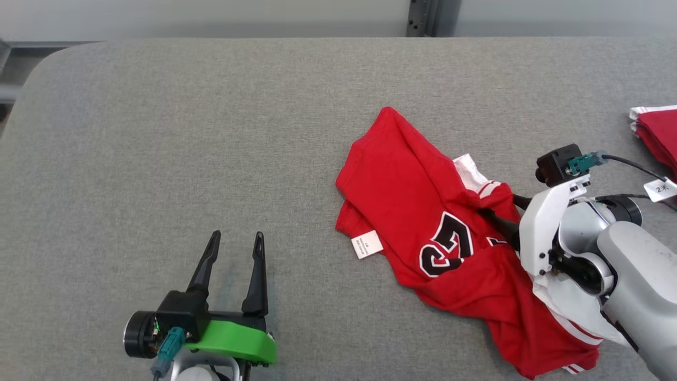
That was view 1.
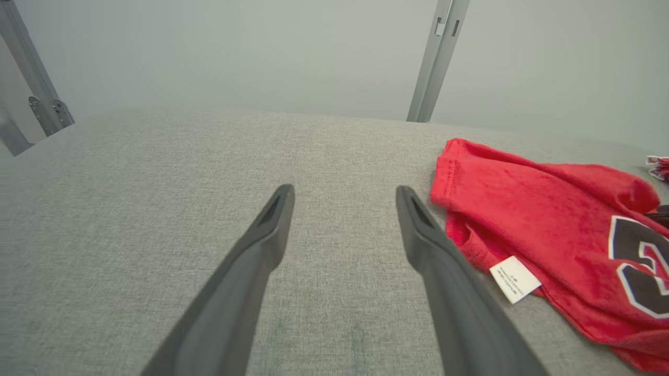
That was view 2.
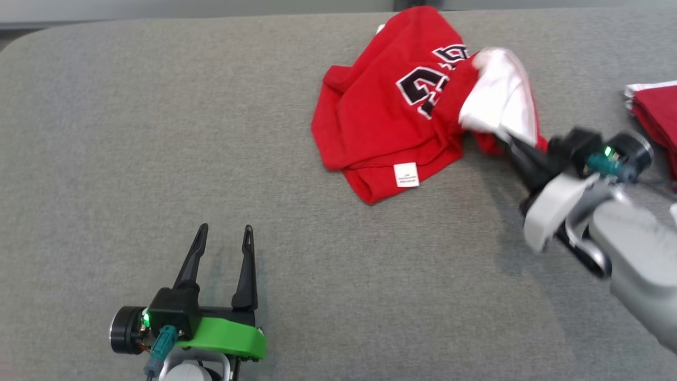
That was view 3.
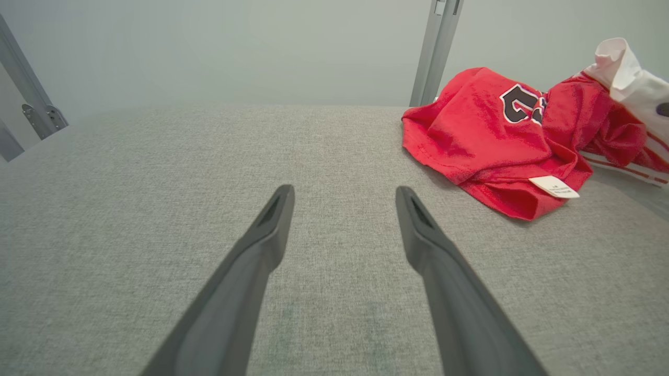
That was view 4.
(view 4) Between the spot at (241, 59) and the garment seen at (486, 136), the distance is 58 centimeters.
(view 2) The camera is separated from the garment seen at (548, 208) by 21 centimeters.
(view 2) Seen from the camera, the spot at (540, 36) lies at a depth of 61 centimeters.
